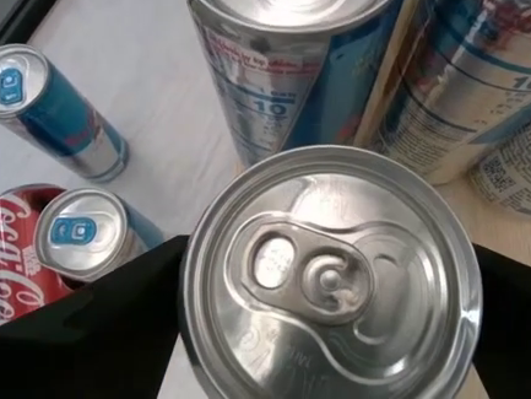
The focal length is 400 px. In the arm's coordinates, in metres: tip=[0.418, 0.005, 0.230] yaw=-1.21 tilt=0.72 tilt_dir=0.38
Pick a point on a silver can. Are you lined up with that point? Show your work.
Silver can: at (331, 279)
Going straight down, the gripper lands at: (311, 251)
Gap right in the image: about 0.001 m
Gap up in the image: about -0.012 m
Image right, in the arm's axes = (cos(yaw), sin(yaw)) = (cos(-1.21), sin(-1.21)) = (0.353, -0.936)
Image up, in the arm's axes = (-sin(yaw), cos(yaw)) = (0.936, 0.353)
Move = gap right * image right + gap up * image up = 0.001 * (0.353, -0.936) + (-0.012) * (0.936, 0.353) = (-0.011, -0.005) m
Goal = tip + move = (0.418, 0.005) + (-0.011, -0.005) = (0.407, 0.000) m
Length of the move = sqrt((-0.011)^2 + (-0.005)^2) = 0.012 m
Lined up (within 0.02 m)? 0.012 < 0.02, so yes
